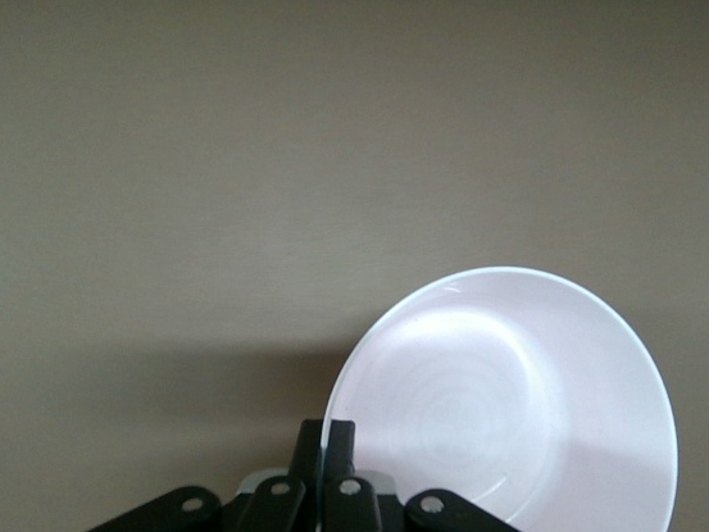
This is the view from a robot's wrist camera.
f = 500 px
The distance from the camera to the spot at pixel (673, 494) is 15.6 centimeters.
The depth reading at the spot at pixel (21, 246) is 23.1 centimeters.
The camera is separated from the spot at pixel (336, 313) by 23.4 centimeters.
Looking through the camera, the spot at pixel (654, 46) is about 25.0 centimeters away.
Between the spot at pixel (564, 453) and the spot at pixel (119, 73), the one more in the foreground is the spot at pixel (564, 453).
